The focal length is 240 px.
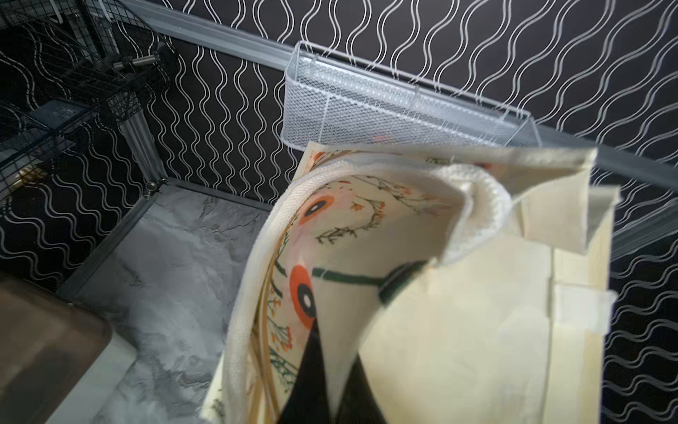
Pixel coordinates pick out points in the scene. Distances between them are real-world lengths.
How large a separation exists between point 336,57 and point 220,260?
1.562ft

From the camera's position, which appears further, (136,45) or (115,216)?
(115,216)

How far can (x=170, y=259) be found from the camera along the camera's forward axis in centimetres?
53.0

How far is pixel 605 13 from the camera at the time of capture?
0.338 m

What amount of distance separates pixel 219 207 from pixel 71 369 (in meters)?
0.393

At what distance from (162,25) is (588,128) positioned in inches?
30.52

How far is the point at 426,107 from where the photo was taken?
16.20 inches

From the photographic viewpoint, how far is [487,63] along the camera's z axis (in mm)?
399

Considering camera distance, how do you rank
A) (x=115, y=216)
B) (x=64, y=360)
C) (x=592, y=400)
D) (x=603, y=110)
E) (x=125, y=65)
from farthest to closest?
(x=115, y=216), (x=603, y=110), (x=125, y=65), (x=64, y=360), (x=592, y=400)

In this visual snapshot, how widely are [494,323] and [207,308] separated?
1.658 ft

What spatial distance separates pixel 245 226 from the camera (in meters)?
0.625

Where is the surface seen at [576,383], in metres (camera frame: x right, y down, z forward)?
(0.178, 0.125, 0.174)

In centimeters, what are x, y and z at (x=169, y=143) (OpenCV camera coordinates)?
(-42.1, -13.8, 60.6)

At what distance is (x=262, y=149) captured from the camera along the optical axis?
22.88 inches

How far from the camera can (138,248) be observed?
528 mm

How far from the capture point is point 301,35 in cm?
40.6

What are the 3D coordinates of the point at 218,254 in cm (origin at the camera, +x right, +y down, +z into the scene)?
(-27.6, 11.7, 56.3)

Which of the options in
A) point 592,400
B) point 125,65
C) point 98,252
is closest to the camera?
point 592,400

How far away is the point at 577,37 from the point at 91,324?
79.2 cm

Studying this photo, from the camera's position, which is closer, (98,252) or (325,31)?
(325,31)

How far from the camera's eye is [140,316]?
45.4 cm

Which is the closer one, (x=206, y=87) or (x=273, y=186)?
(x=206, y=87)

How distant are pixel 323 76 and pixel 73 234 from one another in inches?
23.02
